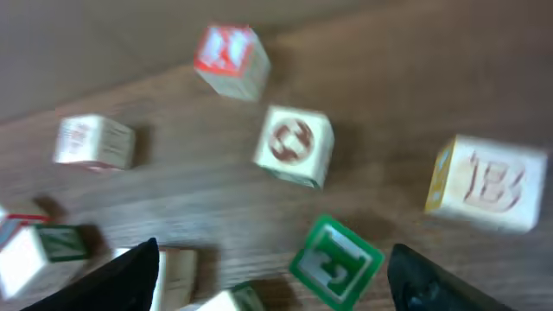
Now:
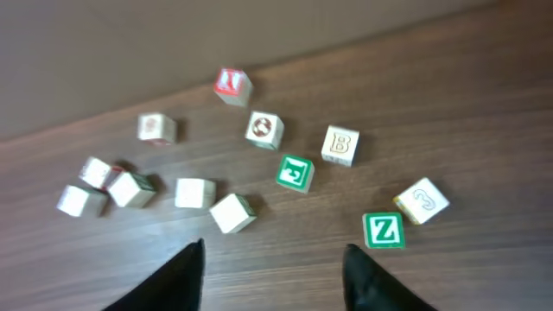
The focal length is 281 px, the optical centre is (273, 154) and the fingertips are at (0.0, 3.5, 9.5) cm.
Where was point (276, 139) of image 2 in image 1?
[322, 167]
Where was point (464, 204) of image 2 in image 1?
out of view
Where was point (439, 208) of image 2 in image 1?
out of view
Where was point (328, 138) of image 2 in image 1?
[457, 171]
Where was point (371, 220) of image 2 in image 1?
out of view
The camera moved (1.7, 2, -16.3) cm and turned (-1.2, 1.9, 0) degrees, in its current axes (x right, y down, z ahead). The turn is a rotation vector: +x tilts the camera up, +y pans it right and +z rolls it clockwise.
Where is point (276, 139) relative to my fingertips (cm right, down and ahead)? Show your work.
In image 1: (322, 167)
Lens distortion: small
Corrected for the turn = (322, 167) rotated by (1.2, -1.9, 0) degrees = (312, 161)
Parallax in x = 312 - 276 = 36 px
Pixels from centre = 312 - 273 = 39 px
Depth = (focal length × move right - pixels from centre × move ahead) / parallax = (281 × 1.7 - 39 × (-16.3)) / 36 = (477.7 - (-635.7)) / 36 = 1113.4 / 36 = 30.9 cm
Right of the camera = (x - centre x) × depth / focal length = (276 - 273) × 30.9 / 281 = 0.3 cm
Down from the camera = (y - centre y) × depth / focal length = (139 - 154) × 30.9 / 281 = -1.6 cm
From the fingertips = (right, down, depth) - fingertips = (0.3, -1.6, 30.9) - (0.0, 3.5, 9.5) = (0.3, -5.1, 21.4) cm
Between the fingers? no
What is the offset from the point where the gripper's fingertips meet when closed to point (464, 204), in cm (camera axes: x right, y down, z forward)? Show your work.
In image 1: out of view, so can't triangulate
Depth ≈ 26.6 cm
Right of the camera ≈ 18.3 cm
Down from the camera ≈ 4.7 cm
From the fingertips = (right, down, depth) - fingertips = (18.3, 4.7, 26.6) - (0.0, 3.5, 9.5) = (18.3, 1.2, 17.1) cm
Between the fingers? no
